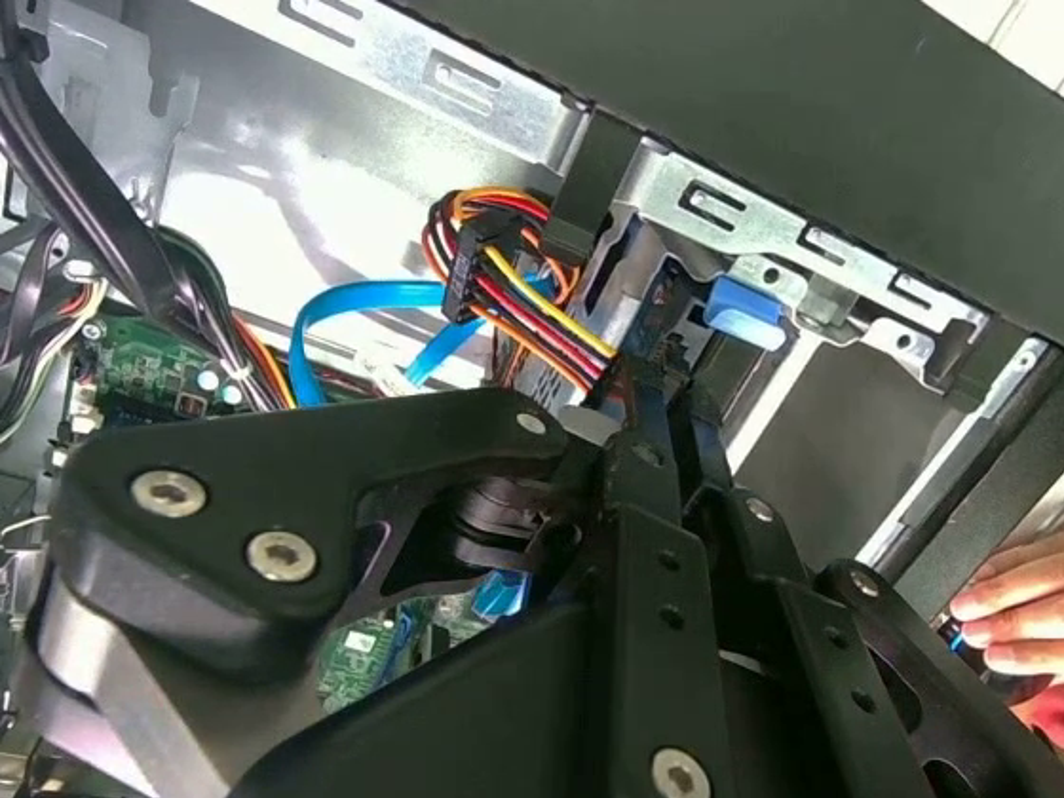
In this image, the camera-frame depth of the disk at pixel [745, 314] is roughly 15.4 centimetres.
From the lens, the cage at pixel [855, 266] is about 14.4 centimetres away.
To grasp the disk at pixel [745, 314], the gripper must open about 1.0 centimetres.
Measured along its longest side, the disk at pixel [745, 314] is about 1.7 centimetres.
